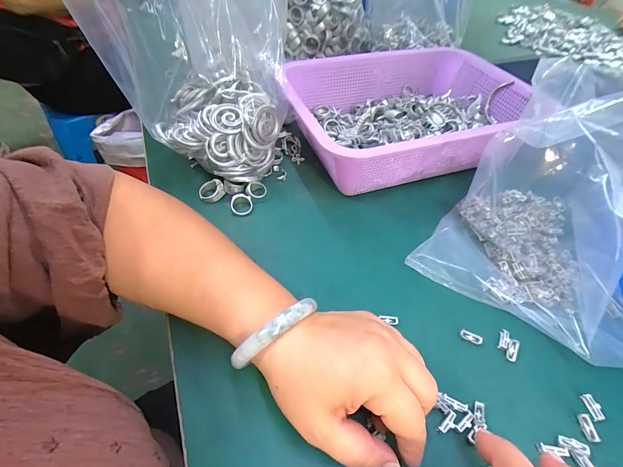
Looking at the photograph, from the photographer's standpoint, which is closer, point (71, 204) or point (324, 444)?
point (324, 444)

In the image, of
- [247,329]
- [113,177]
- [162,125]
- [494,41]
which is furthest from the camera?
[494,41]

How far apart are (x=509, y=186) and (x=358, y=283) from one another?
0.663 feet

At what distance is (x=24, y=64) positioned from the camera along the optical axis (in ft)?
2.450

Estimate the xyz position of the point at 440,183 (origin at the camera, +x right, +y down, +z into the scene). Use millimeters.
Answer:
(159, -61, 398)

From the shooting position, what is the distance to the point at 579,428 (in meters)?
0.224

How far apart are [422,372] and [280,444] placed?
4.07 inches

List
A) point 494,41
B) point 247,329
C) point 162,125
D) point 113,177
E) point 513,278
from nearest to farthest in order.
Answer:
1. point 247,329
2. point 113,177
3. point 513,278
4. point 162,125
5. point 494,41

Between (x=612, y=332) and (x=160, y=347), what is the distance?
1.081 meters

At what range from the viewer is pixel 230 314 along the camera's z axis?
20.6 cm

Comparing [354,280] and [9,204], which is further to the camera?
[354,280]

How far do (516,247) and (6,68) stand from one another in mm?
1096

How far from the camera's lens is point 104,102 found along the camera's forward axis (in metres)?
0.853

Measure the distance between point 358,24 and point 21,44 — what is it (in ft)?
2.448

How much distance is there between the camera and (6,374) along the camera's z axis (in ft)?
0.519

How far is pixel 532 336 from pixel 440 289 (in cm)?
7.9

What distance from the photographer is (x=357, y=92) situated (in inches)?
18.84

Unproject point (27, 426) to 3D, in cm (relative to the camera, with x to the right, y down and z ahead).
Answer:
(-13.6, 9.2, 15.4)

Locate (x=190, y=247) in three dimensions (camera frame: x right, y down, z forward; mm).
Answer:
(-88, 10, 235)

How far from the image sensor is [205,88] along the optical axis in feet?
1.294

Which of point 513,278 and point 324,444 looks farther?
point 513,278

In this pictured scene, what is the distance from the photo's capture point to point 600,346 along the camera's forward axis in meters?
0.249

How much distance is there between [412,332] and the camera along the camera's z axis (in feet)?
0.880
